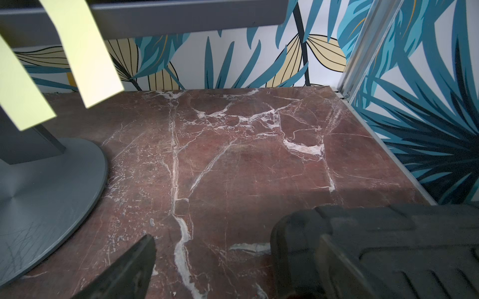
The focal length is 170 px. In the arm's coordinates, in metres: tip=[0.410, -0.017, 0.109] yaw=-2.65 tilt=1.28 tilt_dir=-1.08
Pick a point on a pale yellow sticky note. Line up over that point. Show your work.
Pale yellow sticky note: pixel (98, 83)
Where the gripper would land: (236, 282)
Gap right in the image ≈ -0.067 m
Gap up in the image ≈ 0.044 m
Image right, in the arm's axes = (cos(yaw), sin(yaw)) = (cos(-2.65), sin(-2.65)) = (-0.882, -0.472)
Image up, in the arm's axes = (-sin(yaw), cos(yaw)) = (0.472, -0.882)
Move = gap right × image right + gap up × image up = -0.067 × (-0.882, -0.472) + 0.044 × (0.472, -0.882) = (0.080, -0.007) m
New position = tip + move = (0.410, -0.017) + (0.080, -0.007) = (0.490, -0.024) m
Length of the move = √(0.080² + (-0.007)²) = 0.080 m
Lined up before the move (within 0.02 m)? 0.080 ≥ 0.02, so no
